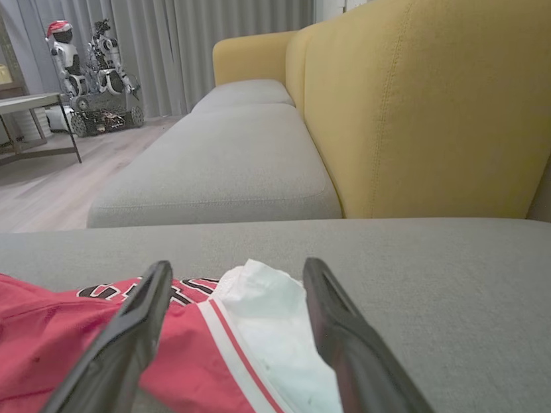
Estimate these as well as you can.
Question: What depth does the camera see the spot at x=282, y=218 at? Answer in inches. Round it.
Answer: 26 inches

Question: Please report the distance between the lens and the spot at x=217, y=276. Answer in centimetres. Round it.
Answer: 35 centimetres

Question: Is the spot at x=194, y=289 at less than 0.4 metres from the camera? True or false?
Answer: true

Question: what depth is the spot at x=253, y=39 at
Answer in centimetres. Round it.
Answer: 280 centimetres

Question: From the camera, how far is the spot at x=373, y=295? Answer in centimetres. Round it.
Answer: 32 centimetres

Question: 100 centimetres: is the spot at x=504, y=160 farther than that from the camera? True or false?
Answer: false

